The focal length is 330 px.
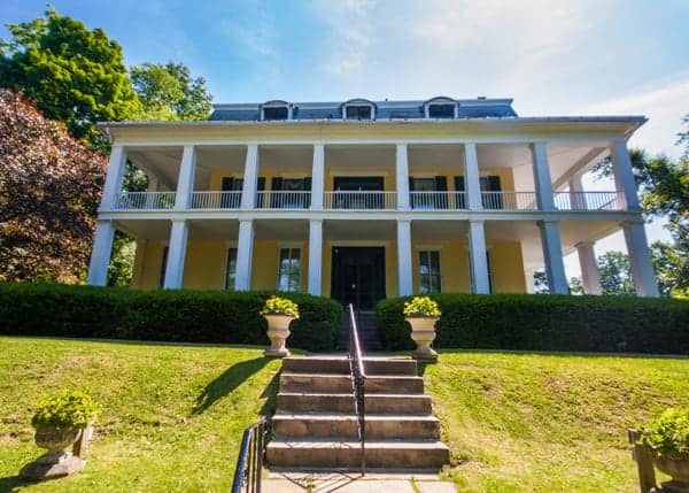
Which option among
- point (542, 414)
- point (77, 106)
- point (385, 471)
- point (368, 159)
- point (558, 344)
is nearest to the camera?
point (385, 471)

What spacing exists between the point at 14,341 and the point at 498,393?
9.63 meters

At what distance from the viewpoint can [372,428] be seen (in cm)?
436

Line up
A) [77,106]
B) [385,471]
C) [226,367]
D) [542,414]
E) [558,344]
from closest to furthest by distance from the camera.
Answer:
[385,471]
[542,414]
[226,367]
[558,344]
[77,106]

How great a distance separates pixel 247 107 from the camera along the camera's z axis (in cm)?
1543

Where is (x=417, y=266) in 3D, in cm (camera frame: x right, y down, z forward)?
(299, 80, 1371)

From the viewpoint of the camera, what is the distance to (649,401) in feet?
16.9

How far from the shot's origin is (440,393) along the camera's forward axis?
5238 mm

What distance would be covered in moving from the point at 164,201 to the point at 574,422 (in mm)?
13498

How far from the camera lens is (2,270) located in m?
12.3

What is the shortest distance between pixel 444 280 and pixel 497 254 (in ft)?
8.39

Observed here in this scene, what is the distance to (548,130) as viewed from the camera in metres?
11.7

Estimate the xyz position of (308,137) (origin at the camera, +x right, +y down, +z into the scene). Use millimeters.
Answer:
(-1316, -3969, 12172)

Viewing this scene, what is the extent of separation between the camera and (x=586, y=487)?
3.40 metres

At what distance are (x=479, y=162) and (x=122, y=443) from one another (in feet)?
45.7

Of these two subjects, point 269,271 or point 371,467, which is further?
point 269,271

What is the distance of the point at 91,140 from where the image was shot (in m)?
17.6

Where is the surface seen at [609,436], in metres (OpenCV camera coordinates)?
(3.56, 2.55, 4.50)

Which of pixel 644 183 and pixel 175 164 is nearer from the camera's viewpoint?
pixel 175 164

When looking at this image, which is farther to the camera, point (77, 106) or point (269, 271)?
point (77, 106)

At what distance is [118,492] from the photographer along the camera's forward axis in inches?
127

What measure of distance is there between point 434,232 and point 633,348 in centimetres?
669

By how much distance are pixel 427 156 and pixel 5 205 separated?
15243mm
